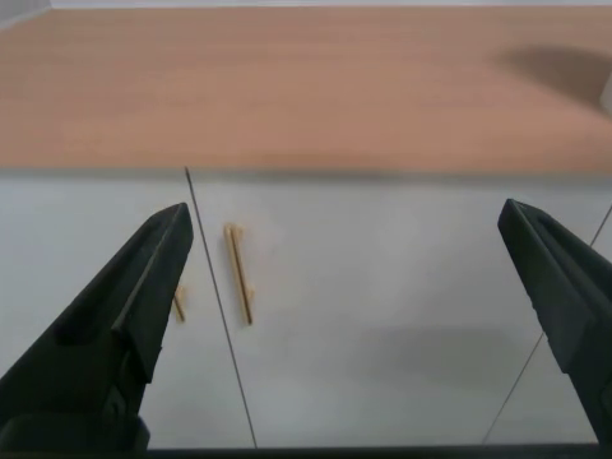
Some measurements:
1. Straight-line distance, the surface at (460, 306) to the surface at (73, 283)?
about 17.8 inches
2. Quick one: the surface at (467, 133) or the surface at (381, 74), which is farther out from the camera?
the surface at (381, 74)
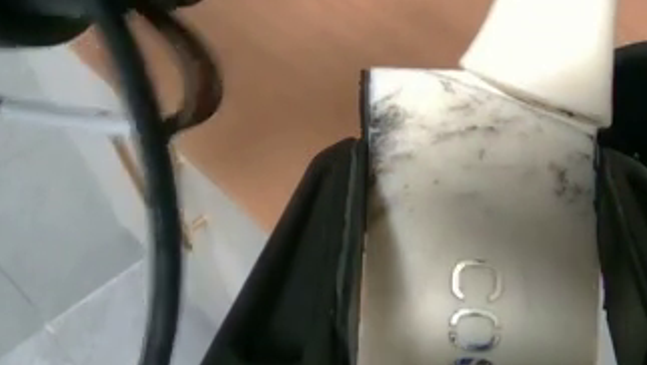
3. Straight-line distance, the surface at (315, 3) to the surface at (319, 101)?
about 5.6 inches
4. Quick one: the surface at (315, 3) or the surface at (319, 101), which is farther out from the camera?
the surface at (315, 3)
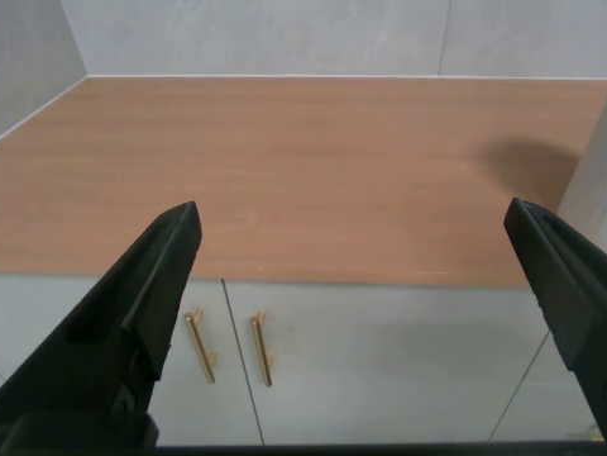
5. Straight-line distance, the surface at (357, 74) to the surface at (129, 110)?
about 18.2 inches
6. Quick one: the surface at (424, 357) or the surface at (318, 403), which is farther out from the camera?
the surface at (318, 403)
